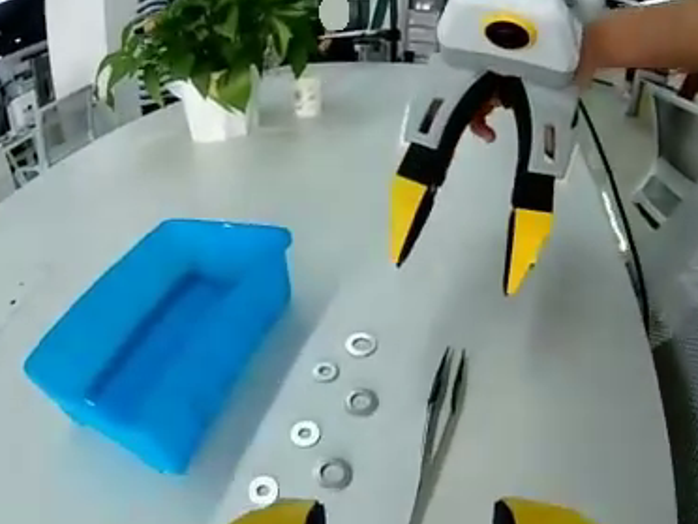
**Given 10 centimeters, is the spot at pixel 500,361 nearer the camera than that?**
No

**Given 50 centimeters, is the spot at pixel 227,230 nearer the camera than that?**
Yes

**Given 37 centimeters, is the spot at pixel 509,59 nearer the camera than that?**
Yes

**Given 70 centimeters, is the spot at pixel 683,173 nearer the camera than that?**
No

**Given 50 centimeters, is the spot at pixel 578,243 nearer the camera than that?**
Yes

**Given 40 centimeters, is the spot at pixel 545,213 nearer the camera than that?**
Yes

